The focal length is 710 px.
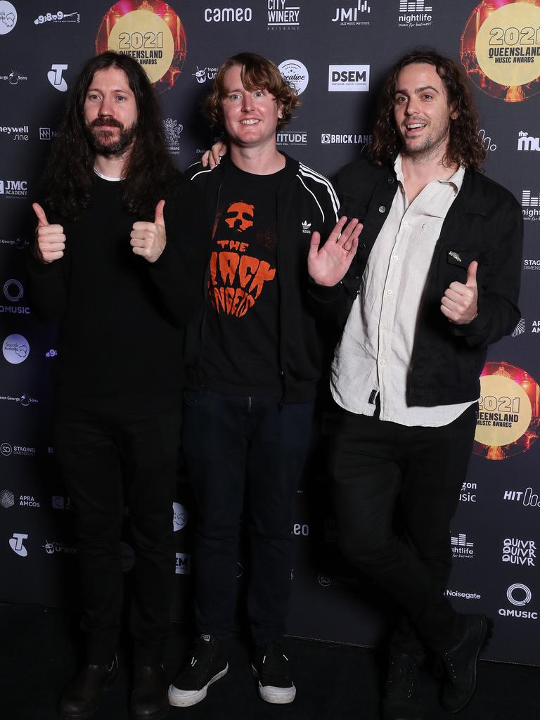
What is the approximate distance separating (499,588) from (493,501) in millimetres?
327

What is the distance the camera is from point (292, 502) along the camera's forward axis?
2.33 metres

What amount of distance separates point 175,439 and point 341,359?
1.85 ft

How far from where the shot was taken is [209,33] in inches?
97.3

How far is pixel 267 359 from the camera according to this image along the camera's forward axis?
2193mm

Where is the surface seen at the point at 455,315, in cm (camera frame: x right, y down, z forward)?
(48, -12, 186)

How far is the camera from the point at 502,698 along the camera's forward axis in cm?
239

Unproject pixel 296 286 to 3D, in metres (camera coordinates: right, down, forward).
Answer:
(0.08, -0.22, 2.17)

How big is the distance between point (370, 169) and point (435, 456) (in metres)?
0.90

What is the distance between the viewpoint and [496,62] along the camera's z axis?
2.29 meters

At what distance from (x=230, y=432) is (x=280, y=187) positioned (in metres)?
0.77

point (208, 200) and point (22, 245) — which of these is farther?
point (22, 245)

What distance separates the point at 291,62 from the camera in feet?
7.93

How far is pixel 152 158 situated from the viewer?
208 cm

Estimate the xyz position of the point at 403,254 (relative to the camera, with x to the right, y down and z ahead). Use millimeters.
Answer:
(386, -307, 2068)

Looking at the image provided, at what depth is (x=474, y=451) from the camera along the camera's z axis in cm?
254

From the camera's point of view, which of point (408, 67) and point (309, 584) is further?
point (309, 584)

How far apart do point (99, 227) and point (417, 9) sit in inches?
49.0

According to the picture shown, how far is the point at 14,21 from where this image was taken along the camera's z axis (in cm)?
260

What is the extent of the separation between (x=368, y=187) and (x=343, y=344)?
0.49m

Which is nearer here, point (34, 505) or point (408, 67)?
point (408, 67)
